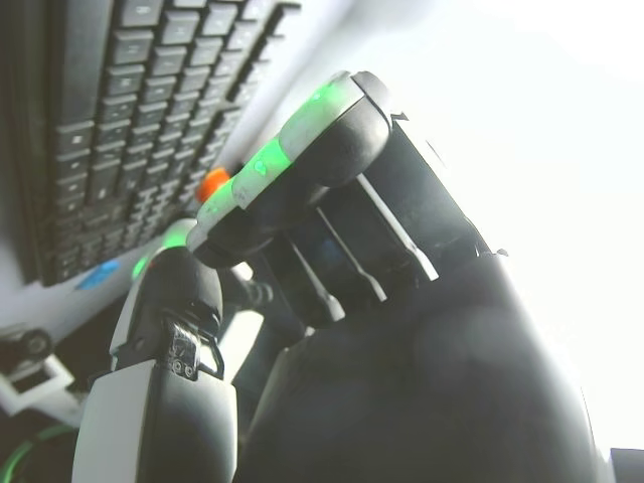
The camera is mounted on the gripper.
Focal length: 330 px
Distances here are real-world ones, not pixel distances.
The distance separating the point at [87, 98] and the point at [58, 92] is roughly 12 mm.
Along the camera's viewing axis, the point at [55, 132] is 151 mm out.
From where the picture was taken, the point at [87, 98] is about 144 mm away.
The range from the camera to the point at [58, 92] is 133 mm.
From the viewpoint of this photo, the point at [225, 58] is 183 mm away.
